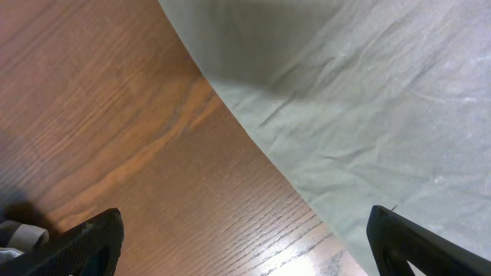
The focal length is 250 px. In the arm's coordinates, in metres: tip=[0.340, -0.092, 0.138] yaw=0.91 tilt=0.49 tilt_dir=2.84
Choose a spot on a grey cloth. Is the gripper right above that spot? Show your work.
Grey cloth: pixel (350, 79)
Spot straight below the gripper: (271, 177)
Gap right in the picture: about 0.067 m
Gap up in the picture: about 0.088 m
Picture right, in the arm's axes = (cos(yaw), sin(yaw)) = (cos(0.91), sin(0.91)) = (0.614, 0.790)
Picture up, in the arm's axes = (-sin(yaw), cos(yaw)) = (-0.790, 0.614)
Move = gap right * picture right + gap up * picture up = 0.067 * (0.614, 0.790) + 0.088 * (-0.790, 0.614) = (-0.028, 0.107) m
Target = tip + move = (0.340, -0.092) + (-0.028, 0.107) = (0.312, 0.015) m
Length of the move = sqrt((-0.028)^2 + 0.107^2) = 0.111 m
Lined up (within 0.02 m)? 0.111 >= 0.02, so no
